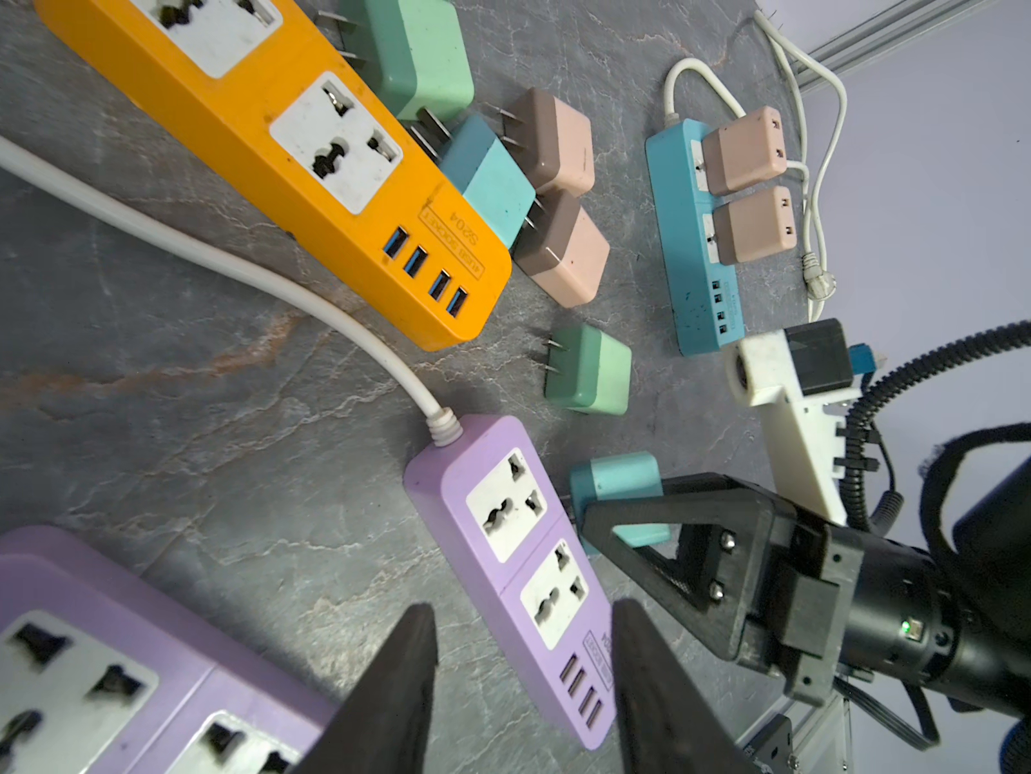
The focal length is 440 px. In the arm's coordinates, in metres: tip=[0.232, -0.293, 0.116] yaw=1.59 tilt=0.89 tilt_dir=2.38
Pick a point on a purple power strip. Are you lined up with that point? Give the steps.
Purple power strip: pixel (524, 556)
Spot straight below the gripper: (338, 545)
Offset right in the picture ≈ 0.069 m
Offset up in the picture ≈ -0.009 m
Picture right, in the arm's axes = (cos(yaw), sin(yaw)) = (cos(1.59), sin(1.59)) = (-0.019, 1.000)
Picture up, in the arm's axes = (-sin(yaw), cos(yaw)) = (-1.000, -0.019)
Move = offset right × picture right + offset up × picture up = 0.069 × (-0.019, 1.000) + (-0.009) × (-1.000, -0.019) = (0.008, 0.069) m
New position = tip + move = (0.232, -0.293) + (0.008, 0.069) = (0.240, -0.224) m
Distance to move = √(0.008² + 0.069²) = 0.069 m
Lined up (within 0.02 m)? 0.069 ≥ 0.02, so no
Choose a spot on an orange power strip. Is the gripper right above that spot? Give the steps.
Orange power strip: pixel (291, 168)
Spot straight below the gripper: (338, 545)
Offset right in the picture ≈ -0.032 m
Offset up in the picture ≈ 0.119 m
Picture right, in the arm's axes = (cos(yaw), sin(yaw)) = (cos(1.59), sin(1.59)) = (-0.019, 1.000)
Picture up, in the arm's axes = (-sin(yaw), cos(yaw)) = (-1.000, -0.019)
Move = offset right × picture right + offset up × picture up = -0.032 × (-0.019, 1.000) + 0.119 × (-1.000, -0.019) = (-0.118, -0.034) m
New position = tip + move = (0.232, -0.293) + (-0.118, -0.034) = (0.114, -0.327) m
Distance to move = √((-0.118)² + (-0.034)²) = 0.123 m
Lined up (within 0.02 m)? 0.123 ≥ 0.02, so no
